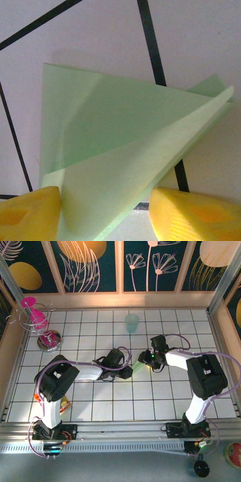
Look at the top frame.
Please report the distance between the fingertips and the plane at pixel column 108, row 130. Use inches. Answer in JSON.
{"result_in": 1.2}
